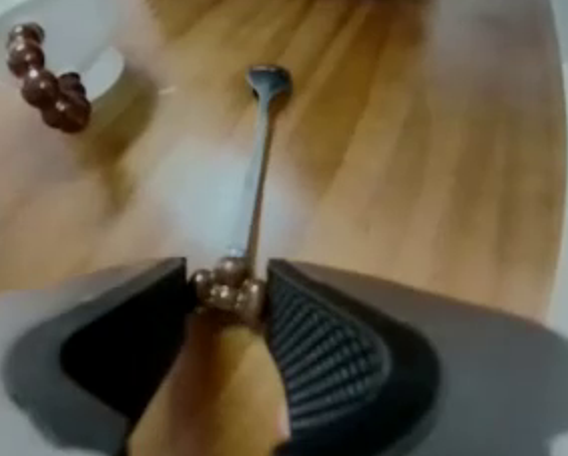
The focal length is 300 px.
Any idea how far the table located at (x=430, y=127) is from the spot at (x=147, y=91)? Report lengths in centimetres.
16.6 centimetres

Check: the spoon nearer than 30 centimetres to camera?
yes

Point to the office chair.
This photo doesn't show any office chair.

